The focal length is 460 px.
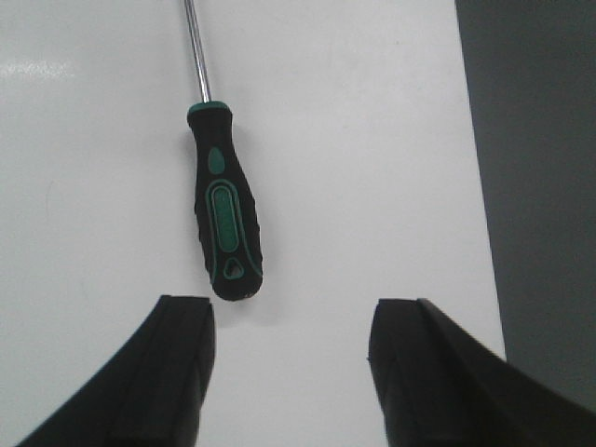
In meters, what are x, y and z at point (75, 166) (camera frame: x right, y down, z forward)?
(-0.137, -0.026, 0.287)

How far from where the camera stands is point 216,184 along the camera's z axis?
261mm

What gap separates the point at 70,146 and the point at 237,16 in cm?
13.2

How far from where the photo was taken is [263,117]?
0.927 ft

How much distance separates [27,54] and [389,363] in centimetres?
29.3

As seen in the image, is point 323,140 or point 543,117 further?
point 543,117

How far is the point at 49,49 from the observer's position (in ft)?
0.948

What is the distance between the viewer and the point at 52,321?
0.888ft

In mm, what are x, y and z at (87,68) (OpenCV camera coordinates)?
(-135, -90, 299)

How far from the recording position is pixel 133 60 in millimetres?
303

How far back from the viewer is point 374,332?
0.109m

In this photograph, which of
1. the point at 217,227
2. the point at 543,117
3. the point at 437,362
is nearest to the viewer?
the point at 437,362

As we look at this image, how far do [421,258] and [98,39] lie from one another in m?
0.248

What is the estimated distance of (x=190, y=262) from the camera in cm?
28.8

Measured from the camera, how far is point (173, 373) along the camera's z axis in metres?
0.086

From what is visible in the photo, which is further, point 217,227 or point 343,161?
point 343,161

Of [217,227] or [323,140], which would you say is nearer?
[217,227]

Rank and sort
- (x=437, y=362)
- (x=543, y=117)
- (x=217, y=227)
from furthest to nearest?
(x=543, y=117) → (x=217, y=227) → (x=437, y=362)

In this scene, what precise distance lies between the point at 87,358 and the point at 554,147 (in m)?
1.066

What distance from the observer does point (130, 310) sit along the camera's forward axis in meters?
0.276

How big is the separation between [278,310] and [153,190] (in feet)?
0.360

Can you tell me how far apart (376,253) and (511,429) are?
0.778 ft

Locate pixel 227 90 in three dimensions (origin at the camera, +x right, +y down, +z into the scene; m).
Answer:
(-0.047, -0.079, 0.311)
